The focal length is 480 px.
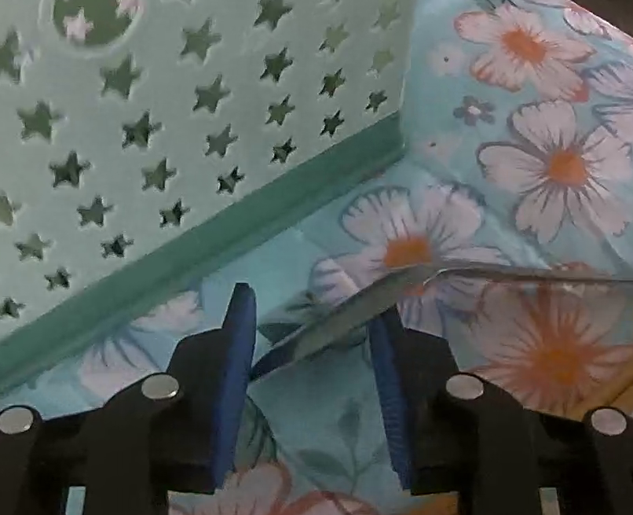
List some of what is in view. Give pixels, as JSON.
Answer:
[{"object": "metal spoon", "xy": [358, 313]}]

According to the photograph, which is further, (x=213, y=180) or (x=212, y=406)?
(x=213, y=180)

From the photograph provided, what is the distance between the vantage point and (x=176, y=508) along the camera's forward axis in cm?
11.1

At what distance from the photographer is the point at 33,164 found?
85 millimetres

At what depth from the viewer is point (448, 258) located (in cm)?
14.8

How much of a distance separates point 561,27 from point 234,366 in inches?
8.70

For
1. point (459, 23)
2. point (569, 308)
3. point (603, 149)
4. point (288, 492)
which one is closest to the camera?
point (288, 492)

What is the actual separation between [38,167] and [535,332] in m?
0.14

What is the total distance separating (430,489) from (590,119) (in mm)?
166

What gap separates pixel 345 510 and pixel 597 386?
8.1 cm

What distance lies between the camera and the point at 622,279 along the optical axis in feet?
0.46

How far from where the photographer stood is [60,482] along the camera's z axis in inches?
2.67

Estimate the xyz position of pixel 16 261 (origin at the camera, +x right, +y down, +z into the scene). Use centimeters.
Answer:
(-7.2, 0.4, 10.1)

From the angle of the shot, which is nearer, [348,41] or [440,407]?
[440,407]

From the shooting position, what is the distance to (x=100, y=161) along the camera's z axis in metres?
0.10

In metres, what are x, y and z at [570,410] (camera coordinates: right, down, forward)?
(0.073, 0.047, 0.123)

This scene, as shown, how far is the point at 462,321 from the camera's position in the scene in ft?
0.45

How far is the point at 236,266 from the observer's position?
0.15 meters
